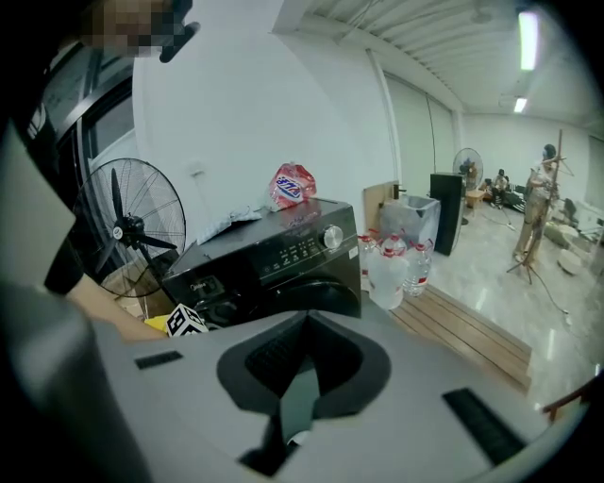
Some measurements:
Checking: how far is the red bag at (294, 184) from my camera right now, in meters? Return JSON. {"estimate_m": 0.601}
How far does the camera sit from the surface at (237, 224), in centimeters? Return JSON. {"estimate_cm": 54.9}
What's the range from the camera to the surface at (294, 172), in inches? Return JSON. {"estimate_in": 24.0}
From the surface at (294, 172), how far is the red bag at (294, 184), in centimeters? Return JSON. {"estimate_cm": 6.4}
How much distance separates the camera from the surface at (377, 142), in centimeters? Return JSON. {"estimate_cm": 127.0}
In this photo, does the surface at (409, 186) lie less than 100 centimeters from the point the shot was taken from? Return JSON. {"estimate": false}
